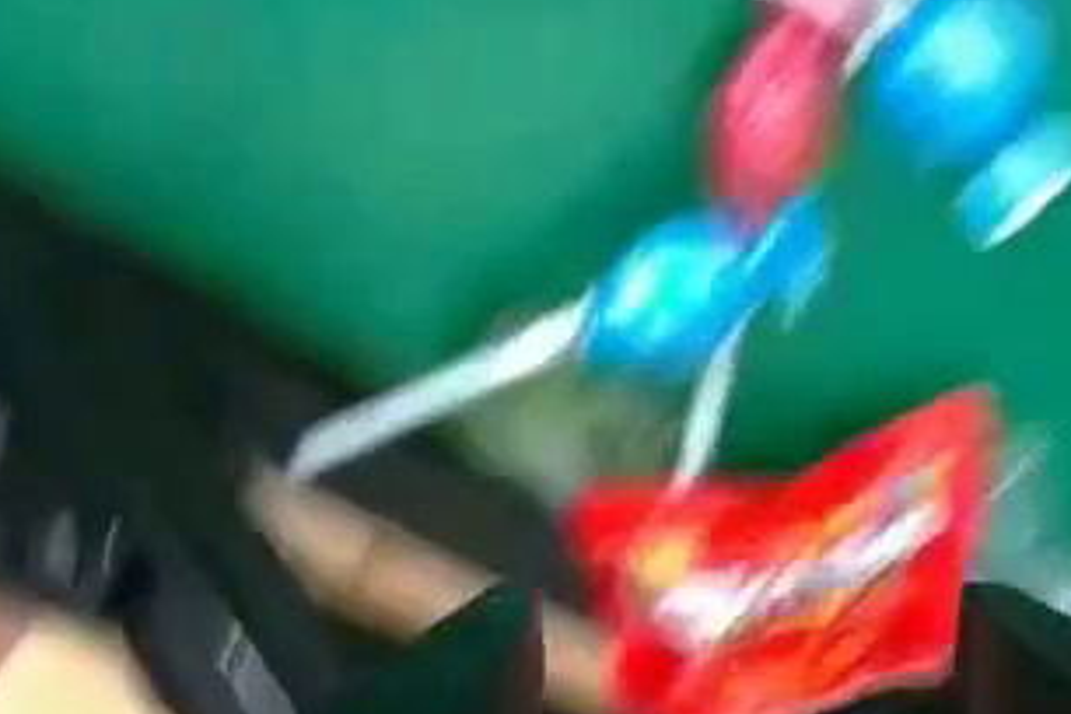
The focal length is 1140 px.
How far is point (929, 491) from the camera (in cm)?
21.8
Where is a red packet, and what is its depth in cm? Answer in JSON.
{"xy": [775, 586], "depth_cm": 21.4}
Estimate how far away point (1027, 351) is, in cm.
22.5
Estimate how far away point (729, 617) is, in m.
0.22
